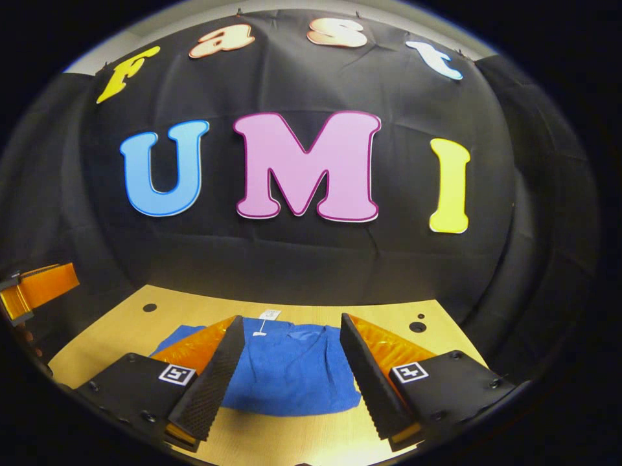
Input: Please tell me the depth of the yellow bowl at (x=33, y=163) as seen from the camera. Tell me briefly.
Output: I can't see the yellow bowl here.
Input: what is distance of point (x=412, y=202) to the camera
Tell me briefly.
Output: Depth: 500 millimeters.
Input: 300 millimeters — is point (x=177, y=288) closer than that to the camera? Answer yes or no.
Output: No
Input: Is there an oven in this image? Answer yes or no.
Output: No
